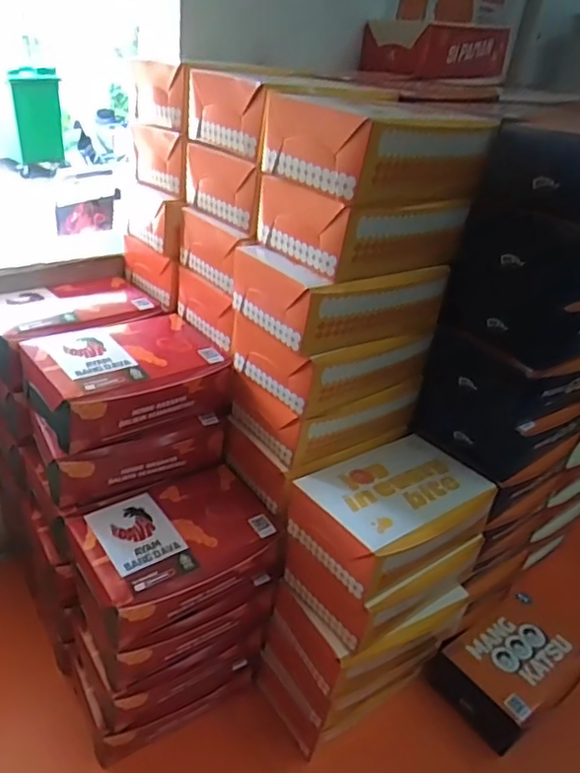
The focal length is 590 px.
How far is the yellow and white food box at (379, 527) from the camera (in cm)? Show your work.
Opposite edges: (313, 557), (464, 465)
Real size ≈ 17.1 cm
Size in pixels = sqrt((464 - 313)^2 + (557 - 465)^2) = 177 px
Depth = focal length * real size / size in pixels = 590 * 17.1 / 177 = 57.0 cm
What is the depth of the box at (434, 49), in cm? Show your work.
Opposite edges: (361, 47), (507, 54)
Real size ≈ 20.1 cm
Size in pixels = sqrt((507 - 361)^2 + (54 - 47)^2) = 146 px
Depth = focal length * real size / size in pixels = 590 * 20.1 / 146 = 81.2 cm
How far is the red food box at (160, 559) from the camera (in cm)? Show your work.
Opposite edges: (88, 590), (265, 508)
Real size ≈ 18.7 cm
Size in pixels = sqrt((265 - 88)^2 + (590 - 508)^2) = 195 px
Depth = focal length * real size / size in pixels = 590 * 18.7 / 195 = 56.6 cm
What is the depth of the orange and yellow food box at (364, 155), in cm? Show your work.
Opposite edges: (263, 143), (482, 166)
Real size ≈ 19.0 cm
Size in pixels = sqrt((482 - 263)^2 + (166 - 143)^2) = 220 px
Depth = focal length * real size / size in pixels = 590 * 19.0 / 220 = 51.0 cm
